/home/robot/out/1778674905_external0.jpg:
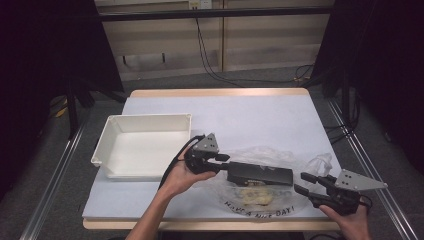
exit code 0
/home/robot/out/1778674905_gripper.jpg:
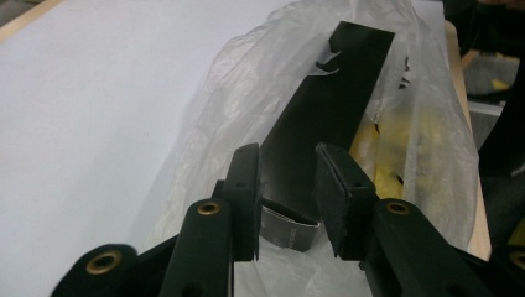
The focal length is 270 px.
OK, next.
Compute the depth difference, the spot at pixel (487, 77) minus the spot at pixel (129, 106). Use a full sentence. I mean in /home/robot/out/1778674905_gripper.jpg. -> Behind the spot at pixel (129, 106), at a greater camera distance, sits the spot at pixel (487, 77), by 90.7 cm.
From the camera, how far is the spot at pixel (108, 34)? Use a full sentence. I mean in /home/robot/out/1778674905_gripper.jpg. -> The estimated depth of the spot at pixel (108, 34) from the camera is 32.6 cm.
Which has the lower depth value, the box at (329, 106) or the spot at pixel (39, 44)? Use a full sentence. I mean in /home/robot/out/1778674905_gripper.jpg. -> Between the box at (329, 106) and the spot at pixel (39, 44), the one that comes first in depth is the box at (329, 106).
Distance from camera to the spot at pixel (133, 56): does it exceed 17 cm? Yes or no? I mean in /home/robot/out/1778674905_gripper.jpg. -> yes
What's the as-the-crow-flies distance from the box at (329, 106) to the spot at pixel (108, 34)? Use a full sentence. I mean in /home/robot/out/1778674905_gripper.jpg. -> The direct distance between the box at (329, 106) and the spot at pixel (108, 34) works out to 29.7 cm.
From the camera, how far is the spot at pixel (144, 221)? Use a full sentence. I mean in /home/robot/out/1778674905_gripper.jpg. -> The spot at pixel (144, 221) has a depth from the camera of 18.9 cm.
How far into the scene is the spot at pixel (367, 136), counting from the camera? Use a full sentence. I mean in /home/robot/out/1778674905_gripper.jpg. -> The camera is separated from the spot at pixel (367, 136) by 18.8 cm.
